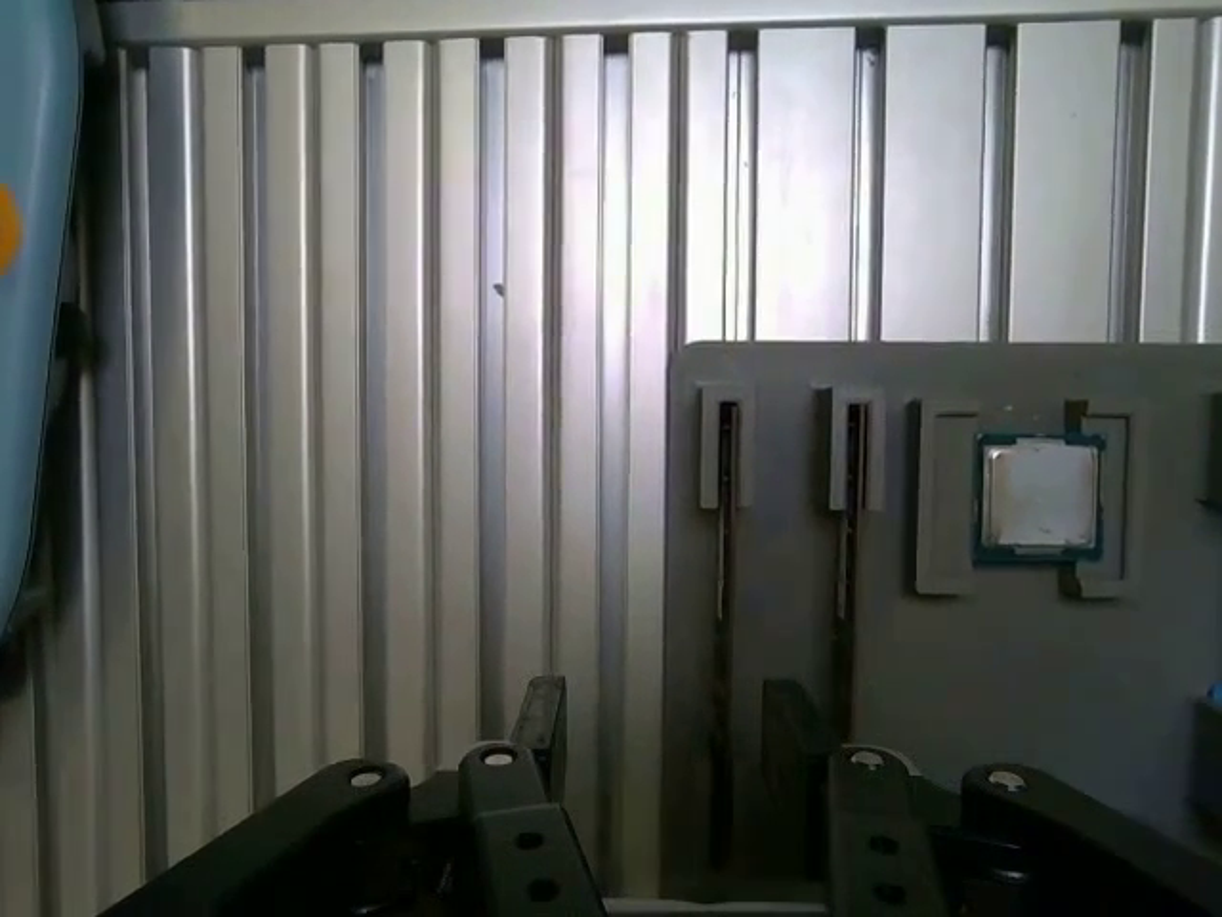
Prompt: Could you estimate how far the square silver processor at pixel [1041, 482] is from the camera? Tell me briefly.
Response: Around 216 millimeters.

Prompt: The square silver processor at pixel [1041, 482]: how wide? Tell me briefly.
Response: Maybe 33 millimeters.

